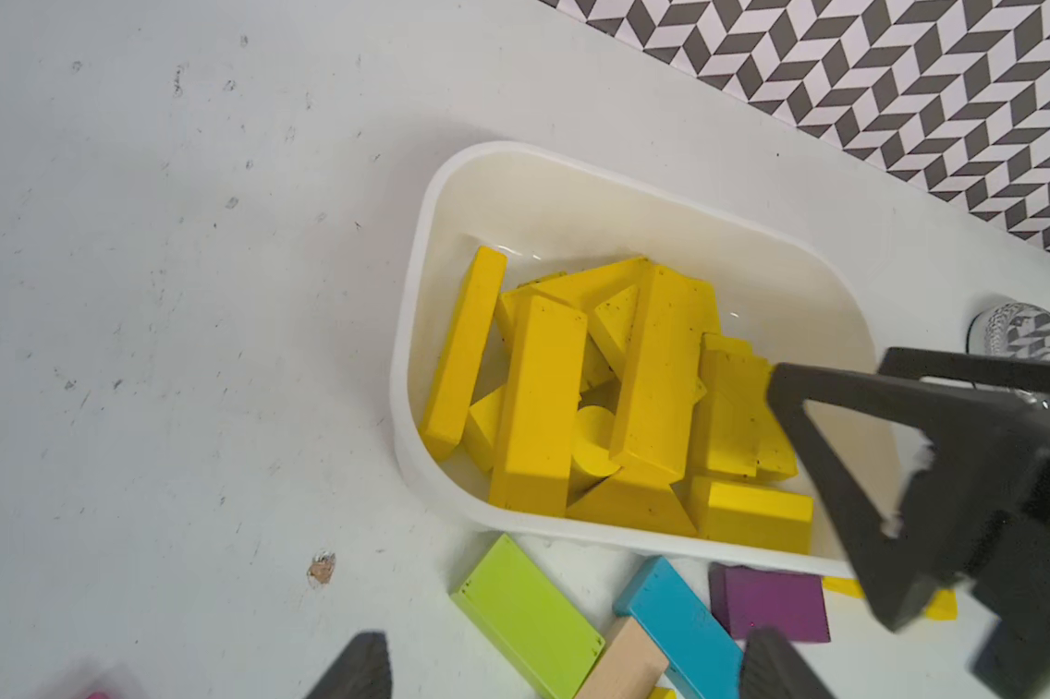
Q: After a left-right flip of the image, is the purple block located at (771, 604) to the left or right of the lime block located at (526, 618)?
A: Left.
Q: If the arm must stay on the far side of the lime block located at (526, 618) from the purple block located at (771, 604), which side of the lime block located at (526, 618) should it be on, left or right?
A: Left.
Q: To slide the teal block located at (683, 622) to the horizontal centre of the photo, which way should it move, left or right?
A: Left.
